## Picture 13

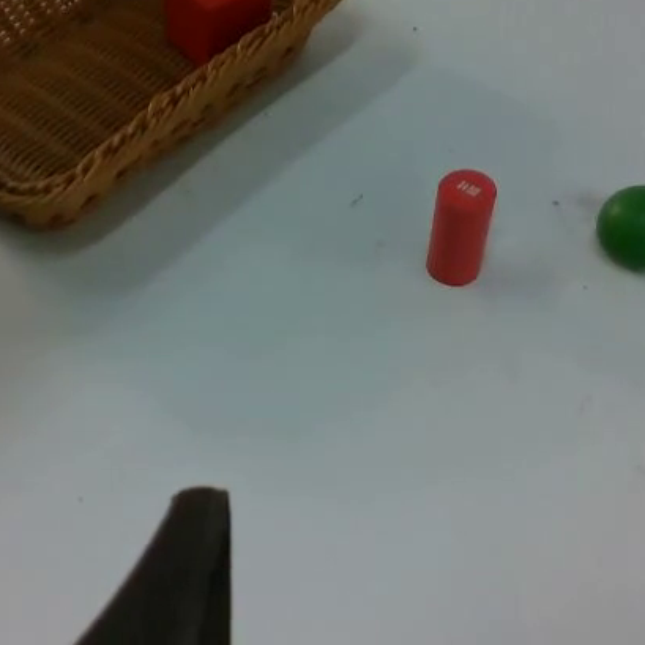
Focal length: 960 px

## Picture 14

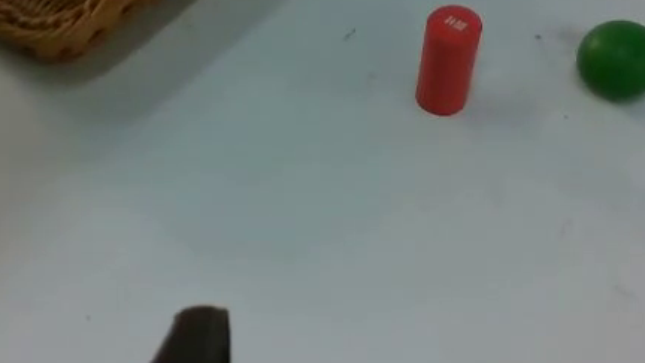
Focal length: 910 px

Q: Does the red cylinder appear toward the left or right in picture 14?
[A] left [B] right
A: [B]
